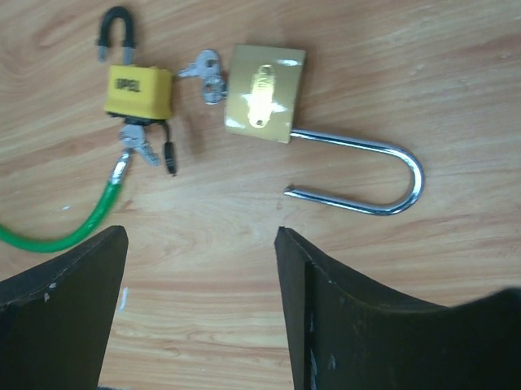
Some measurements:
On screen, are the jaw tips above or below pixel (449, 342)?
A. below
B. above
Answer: B.
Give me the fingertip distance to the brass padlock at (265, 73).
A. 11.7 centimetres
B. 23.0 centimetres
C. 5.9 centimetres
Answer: A.
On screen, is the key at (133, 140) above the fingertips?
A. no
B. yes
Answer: B.
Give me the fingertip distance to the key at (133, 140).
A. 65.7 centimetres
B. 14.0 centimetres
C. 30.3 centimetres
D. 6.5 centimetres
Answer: B.
